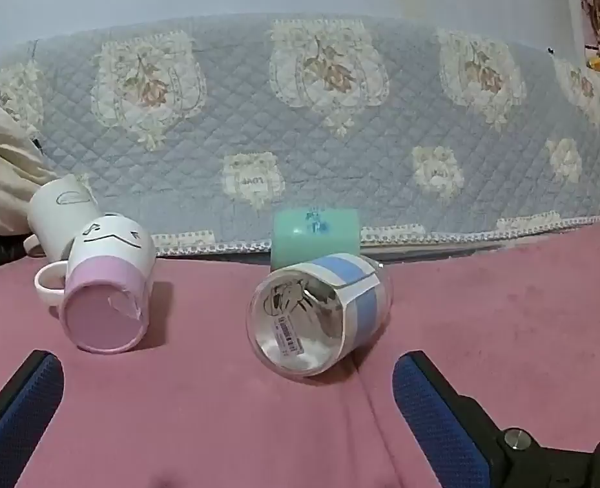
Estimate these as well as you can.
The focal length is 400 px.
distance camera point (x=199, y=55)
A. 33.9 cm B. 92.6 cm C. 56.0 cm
C
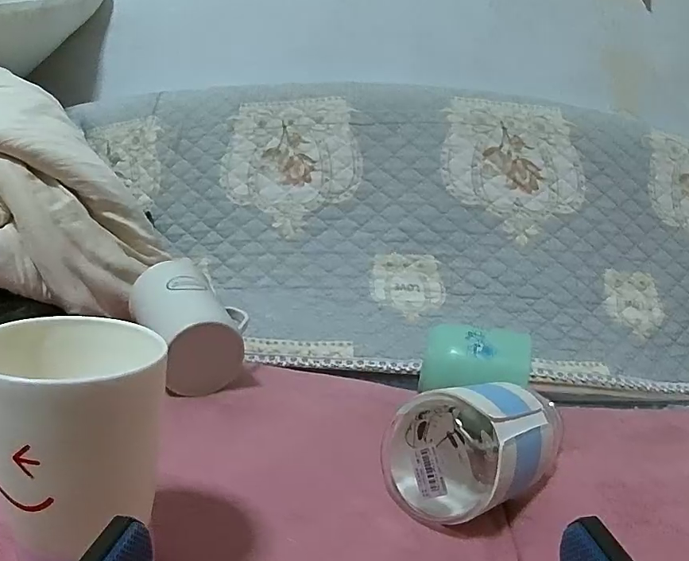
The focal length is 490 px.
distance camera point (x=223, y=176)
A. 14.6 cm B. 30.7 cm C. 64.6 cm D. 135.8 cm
C
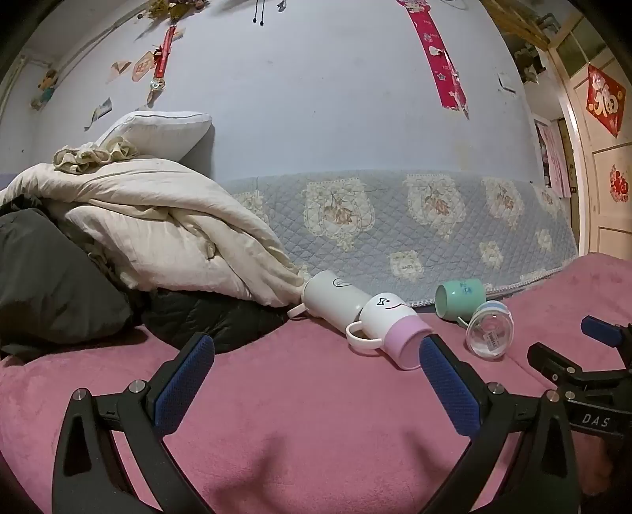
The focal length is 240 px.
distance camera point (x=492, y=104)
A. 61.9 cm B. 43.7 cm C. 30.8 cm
A
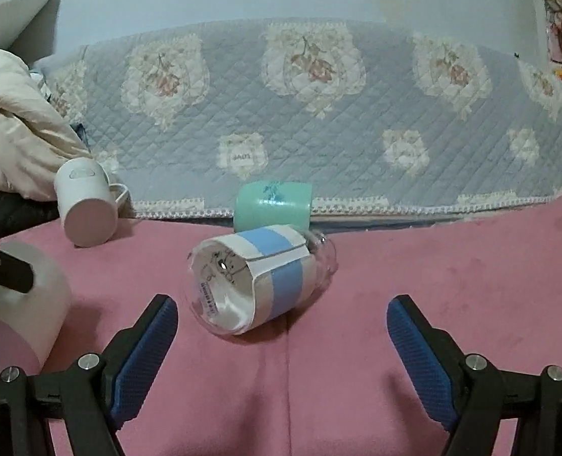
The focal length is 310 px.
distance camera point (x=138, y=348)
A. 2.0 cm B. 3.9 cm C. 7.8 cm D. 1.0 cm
C
